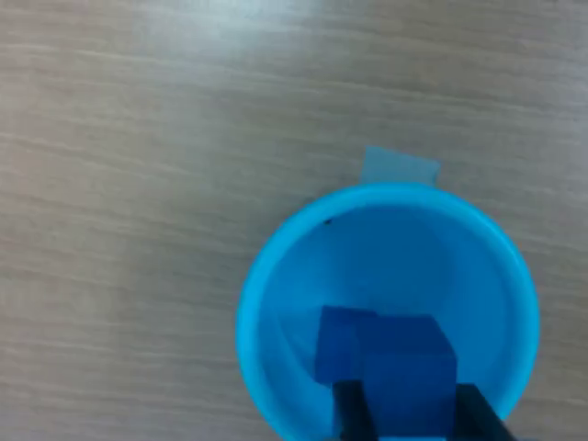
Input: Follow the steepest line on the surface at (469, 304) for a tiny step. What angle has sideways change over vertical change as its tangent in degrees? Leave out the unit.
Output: 6
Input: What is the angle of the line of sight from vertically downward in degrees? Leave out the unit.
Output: 9
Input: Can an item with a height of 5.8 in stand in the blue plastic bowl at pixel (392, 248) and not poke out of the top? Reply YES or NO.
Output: NO.
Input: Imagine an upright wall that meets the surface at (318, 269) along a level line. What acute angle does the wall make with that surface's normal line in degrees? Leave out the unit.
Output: 5
